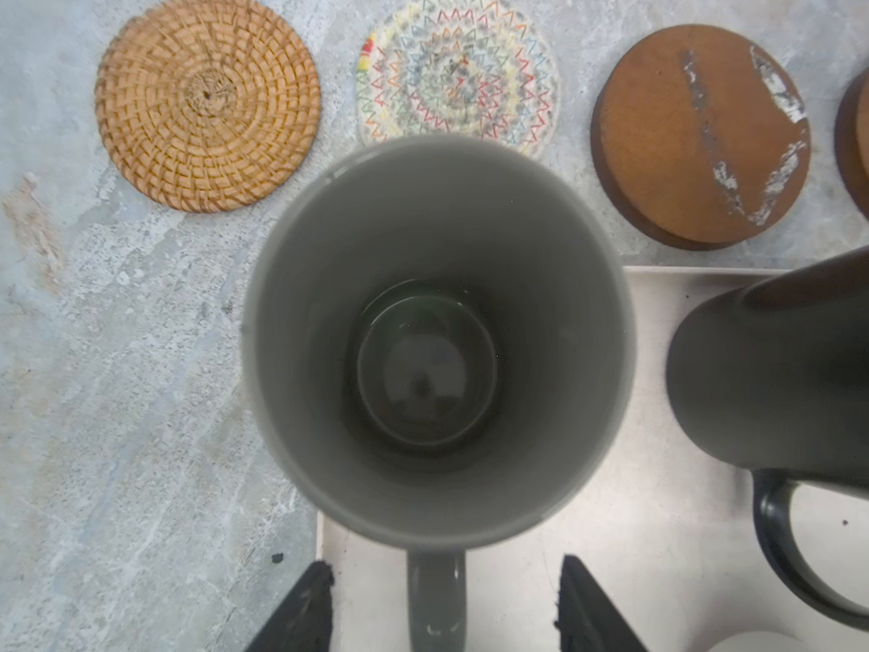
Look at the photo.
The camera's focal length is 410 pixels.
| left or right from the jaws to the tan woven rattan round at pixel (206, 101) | Left. |
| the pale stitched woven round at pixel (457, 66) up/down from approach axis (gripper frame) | Up: 0.114 m. |
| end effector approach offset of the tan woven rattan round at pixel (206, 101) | 0.171 m. |
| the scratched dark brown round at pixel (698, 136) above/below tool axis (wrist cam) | Up: 0.084 m. |
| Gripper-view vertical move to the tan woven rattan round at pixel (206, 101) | Up. |
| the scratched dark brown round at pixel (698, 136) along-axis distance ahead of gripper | 0.165 m. |
